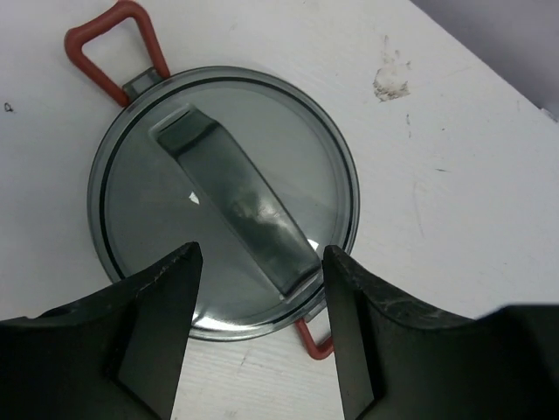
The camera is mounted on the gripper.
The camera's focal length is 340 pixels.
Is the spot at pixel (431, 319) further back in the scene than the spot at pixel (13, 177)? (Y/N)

N.

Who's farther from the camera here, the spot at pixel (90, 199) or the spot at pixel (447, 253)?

spot at pixel (447, 253)

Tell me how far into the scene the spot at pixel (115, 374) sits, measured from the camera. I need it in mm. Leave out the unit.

71

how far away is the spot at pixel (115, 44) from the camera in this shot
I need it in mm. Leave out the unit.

166

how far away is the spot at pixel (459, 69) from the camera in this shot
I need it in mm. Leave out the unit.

234

